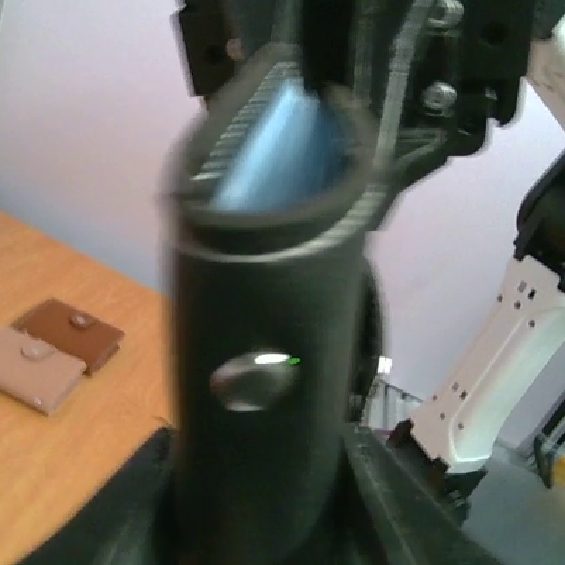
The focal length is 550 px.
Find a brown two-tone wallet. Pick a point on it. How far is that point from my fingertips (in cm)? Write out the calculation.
Where the fingertips would meet: pixel (262, 456), depth ≈ 9.5 cm
Brown two-tone wallet: pixel (71, 328), depth ≈ 64.5 cm
Forward = object depth - fingertip depth = 64.5 - 9.5 = 55.0 cm
Right of the fingertips ≈ -22.1 cm
Down from the fingertips ≈ 4.6 cm
Total distance = √(forward² + right² + down²) = √(55.0² + (-22.1)² + 4.6²) = 59.5 cm
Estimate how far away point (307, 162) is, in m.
0.067
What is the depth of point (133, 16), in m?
0.750
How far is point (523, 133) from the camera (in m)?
0.702
